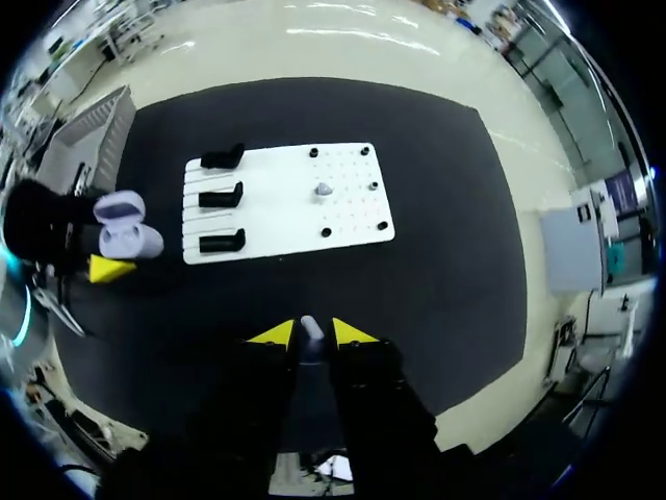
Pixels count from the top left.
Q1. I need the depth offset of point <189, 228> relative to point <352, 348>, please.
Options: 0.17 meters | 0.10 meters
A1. 0.17 meters

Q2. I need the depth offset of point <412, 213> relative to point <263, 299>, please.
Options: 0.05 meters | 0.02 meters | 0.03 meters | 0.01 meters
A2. 0.05 meters

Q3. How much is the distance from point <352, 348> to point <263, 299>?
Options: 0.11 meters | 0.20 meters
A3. 0.20 meters

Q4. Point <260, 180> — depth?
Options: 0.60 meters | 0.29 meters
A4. 0.29 meters

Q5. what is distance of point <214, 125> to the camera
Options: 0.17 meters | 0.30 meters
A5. 0.30 meters

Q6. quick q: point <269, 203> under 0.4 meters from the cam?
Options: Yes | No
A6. Yes

